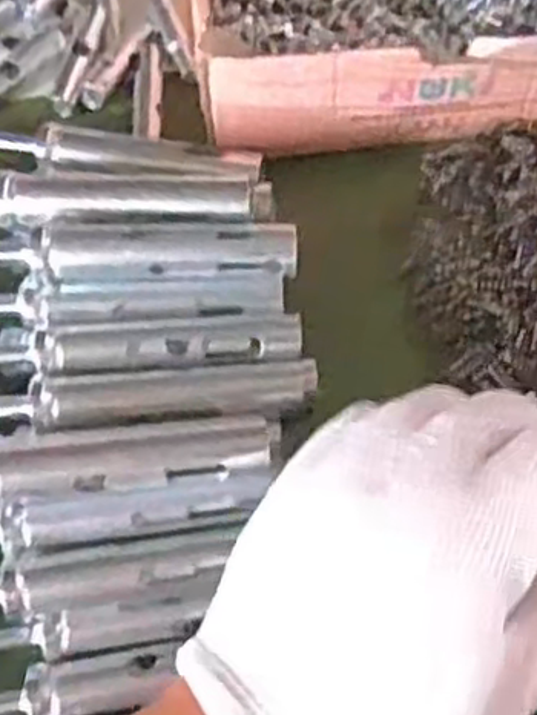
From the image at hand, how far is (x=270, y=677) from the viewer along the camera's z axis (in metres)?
0.23

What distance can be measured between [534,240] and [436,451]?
16.1 cm

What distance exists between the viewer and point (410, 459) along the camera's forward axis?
23.6cm

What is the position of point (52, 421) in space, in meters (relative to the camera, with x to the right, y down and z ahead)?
(-0.069, 0.021, 0.322)

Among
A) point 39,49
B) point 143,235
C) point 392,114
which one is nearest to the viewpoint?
point 143,235

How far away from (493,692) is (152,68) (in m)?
0.30

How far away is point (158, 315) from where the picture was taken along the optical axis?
341mm

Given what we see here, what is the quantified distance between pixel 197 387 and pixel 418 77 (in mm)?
142

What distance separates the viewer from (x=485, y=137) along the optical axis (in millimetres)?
394

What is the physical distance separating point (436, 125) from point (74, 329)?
0.537 ft

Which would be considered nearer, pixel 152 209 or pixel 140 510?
pixel 140 510

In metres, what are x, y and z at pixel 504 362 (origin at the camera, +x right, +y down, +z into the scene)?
(0.084, 0.002, 0.350)

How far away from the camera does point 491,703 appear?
0.735ft

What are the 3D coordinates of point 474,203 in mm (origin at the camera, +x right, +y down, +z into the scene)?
(79, -59, 377)

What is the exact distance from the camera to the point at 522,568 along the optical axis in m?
0.22

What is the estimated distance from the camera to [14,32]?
1.446 ft

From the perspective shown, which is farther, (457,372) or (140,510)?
(457,372)

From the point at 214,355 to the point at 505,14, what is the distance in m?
0.20

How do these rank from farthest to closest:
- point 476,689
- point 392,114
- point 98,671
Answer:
1. point 392,114
2. point 98,671
3. point 476,689

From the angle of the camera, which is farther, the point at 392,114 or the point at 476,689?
the point at 392,114

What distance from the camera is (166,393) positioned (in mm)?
330

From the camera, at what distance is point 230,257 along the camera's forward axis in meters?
0.34

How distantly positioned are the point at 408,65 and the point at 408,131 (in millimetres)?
37
